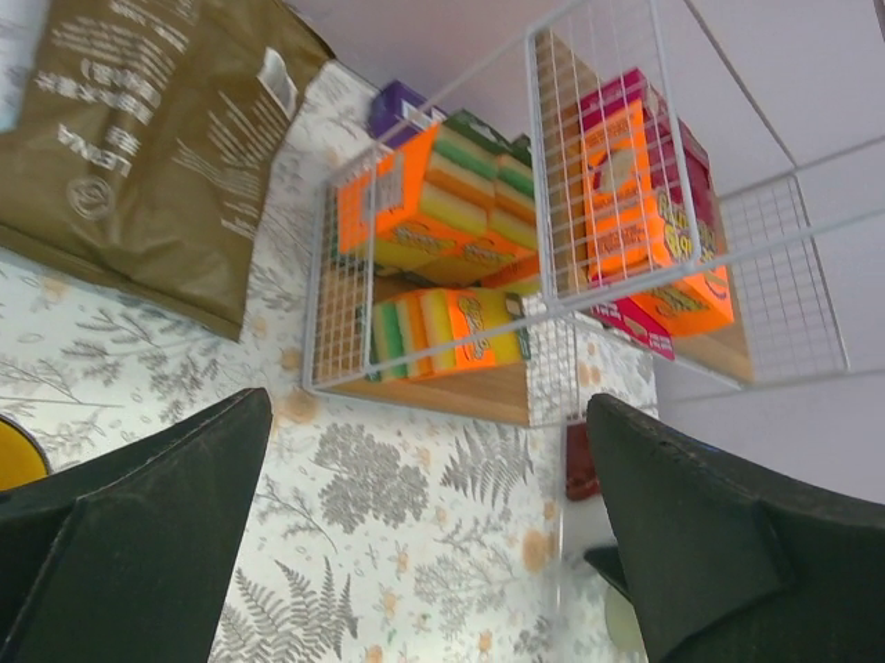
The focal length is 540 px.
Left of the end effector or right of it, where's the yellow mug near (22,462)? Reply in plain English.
Relative to the end effector, the yellow mug near (22,462) falls on the left.

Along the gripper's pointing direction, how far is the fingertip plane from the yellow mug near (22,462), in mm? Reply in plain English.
Measured along the approach axis, the fingertips are short of the yellow mug near (22,462) by 30 millimeters.

